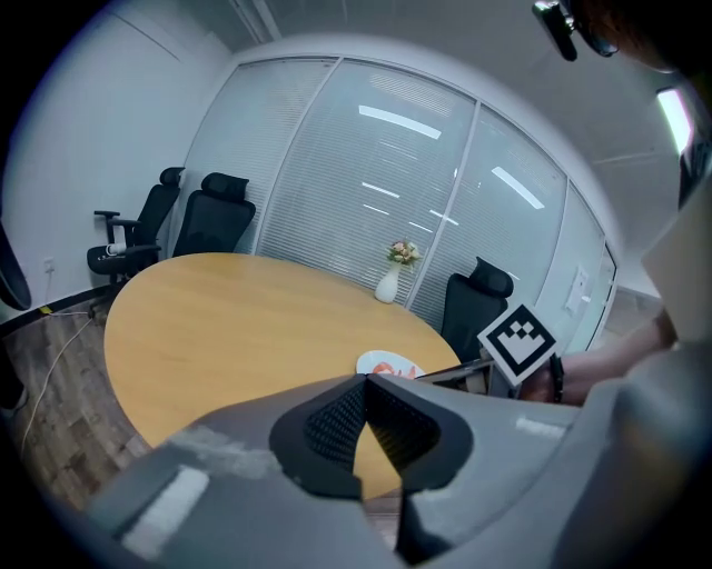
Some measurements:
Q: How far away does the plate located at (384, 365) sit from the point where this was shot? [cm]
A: That's 30.3 centimetres.
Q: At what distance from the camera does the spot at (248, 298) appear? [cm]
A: Maybe 37.0 centimetres.
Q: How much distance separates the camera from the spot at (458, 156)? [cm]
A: 81.1 centimetres, roughly.
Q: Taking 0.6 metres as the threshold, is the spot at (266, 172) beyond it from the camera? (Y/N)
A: Y
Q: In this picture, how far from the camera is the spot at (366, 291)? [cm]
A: It's roughly 87.7 centimetres from the lens.
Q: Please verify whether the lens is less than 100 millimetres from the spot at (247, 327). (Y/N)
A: N
